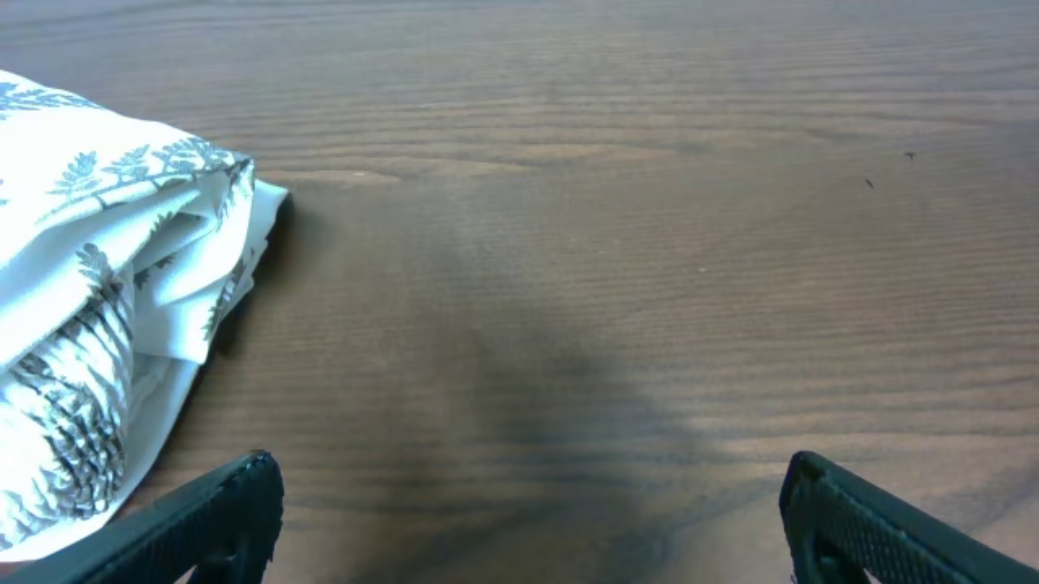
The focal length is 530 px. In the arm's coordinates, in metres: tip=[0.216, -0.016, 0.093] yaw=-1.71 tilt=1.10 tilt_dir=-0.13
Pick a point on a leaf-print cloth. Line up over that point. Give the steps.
Leaf-print cloth: pixel (138, 210)
Going straight down, the gripper lands at: (527, 574)
Gap right in the image ≈ -0.118 m
Gap up in the image ≈ 0.085 m
Image right, in the arm's axes = (cos(yaw), sin(yaw)) = (cos(-1.71), sin(-1.71)) = (-0.139, -0.990)
Image up, in the arm's axes = (-sin(yaw), cos(yaw)) = (0.990, -0.139)
Move = gap right × image right + gap up × image up = -0.118 × (-0.139, -0.990) + 0.085 × (0.990, -0.139) = (0.101, 0.105) m
Target = tip + move = (0.216, -0.016) + (0.101, 0.105) = (0.317, 0.089) m
Length of the move = √(0.101² + 0.105²) = 0.146 m
Lined up before the move (within 0.02 m)? 0.146 ≥ 0.02, so no
